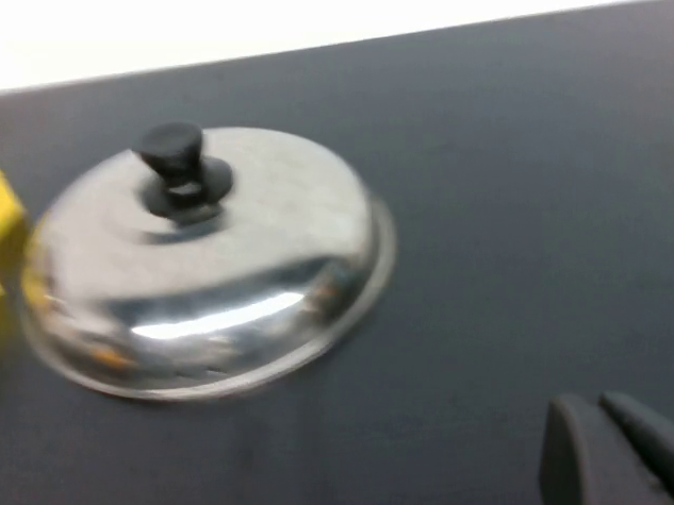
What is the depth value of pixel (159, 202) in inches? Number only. 12.9
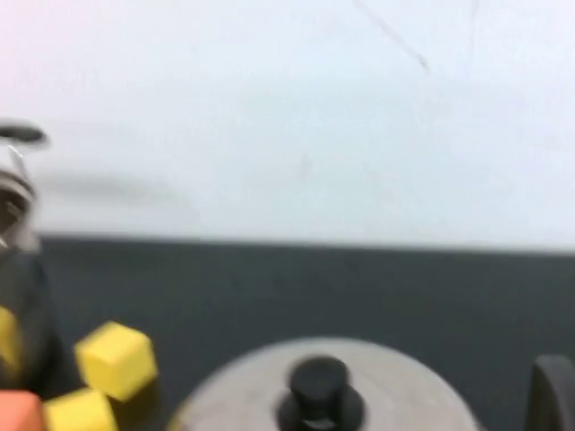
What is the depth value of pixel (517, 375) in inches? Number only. 17.4
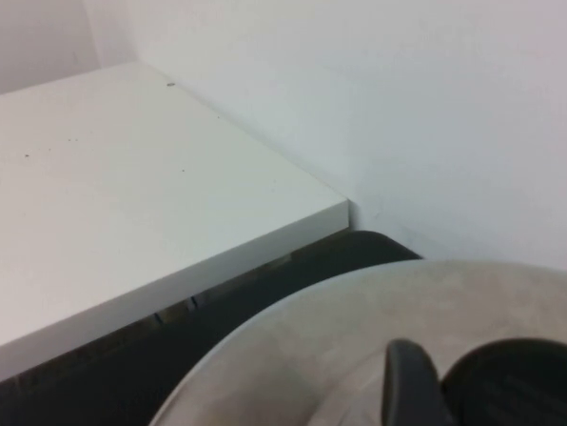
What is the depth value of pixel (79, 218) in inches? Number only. 22.1
